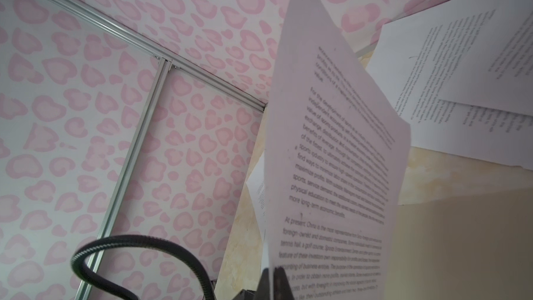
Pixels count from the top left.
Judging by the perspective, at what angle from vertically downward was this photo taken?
66°
